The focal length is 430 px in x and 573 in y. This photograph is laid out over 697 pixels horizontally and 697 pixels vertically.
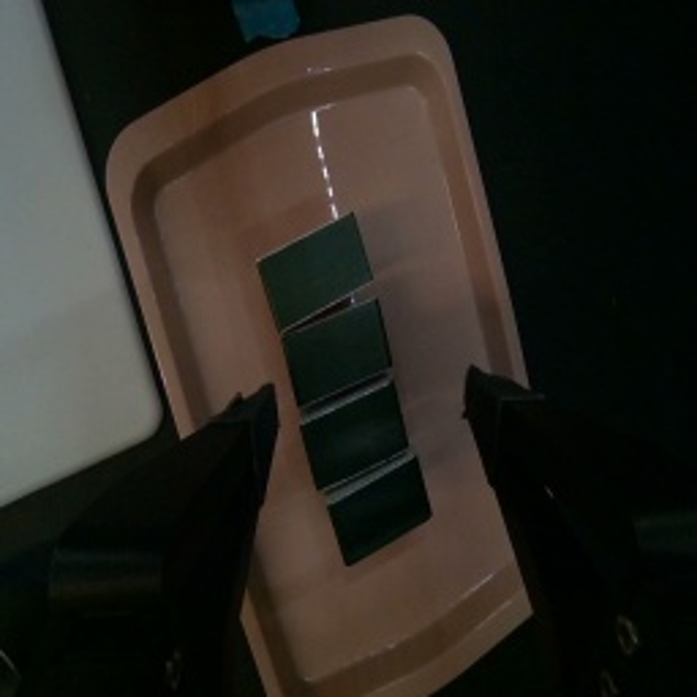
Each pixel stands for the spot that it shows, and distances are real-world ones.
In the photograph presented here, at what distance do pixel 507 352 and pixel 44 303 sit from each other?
203 mm

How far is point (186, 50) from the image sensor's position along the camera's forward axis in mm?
177

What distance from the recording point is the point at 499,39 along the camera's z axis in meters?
0.206

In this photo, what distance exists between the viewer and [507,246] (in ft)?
0.695

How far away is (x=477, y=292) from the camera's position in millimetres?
207

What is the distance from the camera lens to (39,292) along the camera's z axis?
0.170 metres

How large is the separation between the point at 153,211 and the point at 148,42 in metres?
0.052

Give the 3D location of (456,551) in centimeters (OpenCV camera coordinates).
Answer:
(5.3, 7.6, 21.3)

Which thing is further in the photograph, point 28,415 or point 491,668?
point 491,668

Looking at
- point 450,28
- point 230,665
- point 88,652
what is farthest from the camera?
point 450,28

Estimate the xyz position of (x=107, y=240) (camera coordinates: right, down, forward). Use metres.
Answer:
(-0.101, -0.034, 0.174)

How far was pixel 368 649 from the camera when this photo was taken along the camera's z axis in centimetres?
20.6

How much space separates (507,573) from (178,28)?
0.245 m

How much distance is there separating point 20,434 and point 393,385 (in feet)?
0.497

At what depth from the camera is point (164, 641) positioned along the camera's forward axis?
0.232 ft

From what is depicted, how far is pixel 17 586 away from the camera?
0.570 feet

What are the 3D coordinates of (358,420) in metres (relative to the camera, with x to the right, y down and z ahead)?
(0.003, 0.021, 0.165)

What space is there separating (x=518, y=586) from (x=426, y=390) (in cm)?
9.0

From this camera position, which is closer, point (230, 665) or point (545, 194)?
point (230, 665)

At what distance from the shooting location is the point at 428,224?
202 mm

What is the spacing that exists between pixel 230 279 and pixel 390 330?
0.075 meters

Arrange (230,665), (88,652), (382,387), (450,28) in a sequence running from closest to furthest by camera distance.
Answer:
(88,652)
(230,665)
(382,387)
(450,28)
